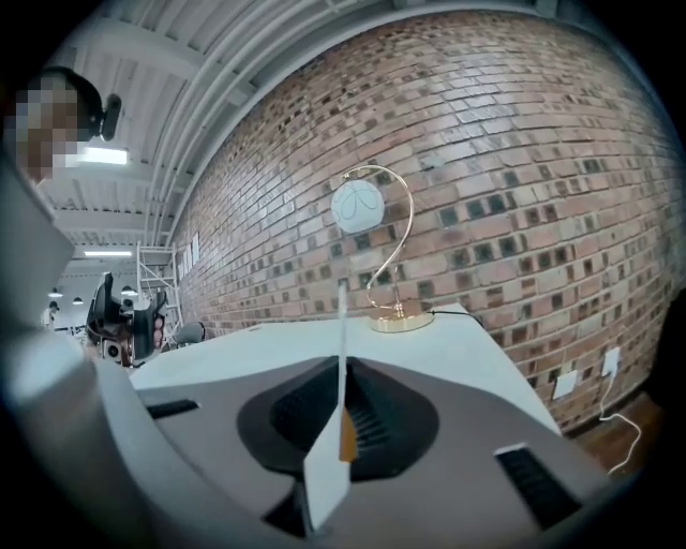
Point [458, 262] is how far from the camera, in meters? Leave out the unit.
0.385
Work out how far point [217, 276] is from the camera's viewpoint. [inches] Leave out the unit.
40.8
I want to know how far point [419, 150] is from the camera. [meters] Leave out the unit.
0.406
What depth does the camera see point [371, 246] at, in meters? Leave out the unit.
0.496
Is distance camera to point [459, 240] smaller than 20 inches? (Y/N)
Y.
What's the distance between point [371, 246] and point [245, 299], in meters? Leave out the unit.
0.768
